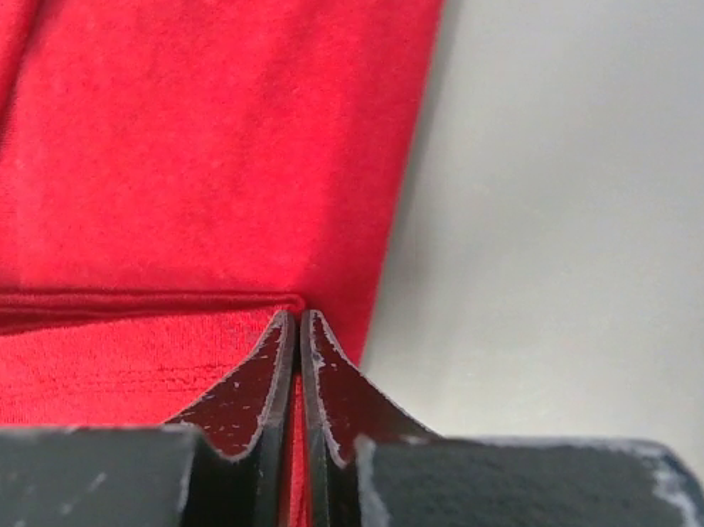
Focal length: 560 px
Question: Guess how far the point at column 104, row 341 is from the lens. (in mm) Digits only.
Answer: 151

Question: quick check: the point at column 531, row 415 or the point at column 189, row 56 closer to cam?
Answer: point at column 189, row 56

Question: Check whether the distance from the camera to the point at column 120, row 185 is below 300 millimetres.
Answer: Yes.

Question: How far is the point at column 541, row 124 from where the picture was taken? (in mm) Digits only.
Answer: 134

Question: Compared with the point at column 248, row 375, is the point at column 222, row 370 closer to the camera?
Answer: No.

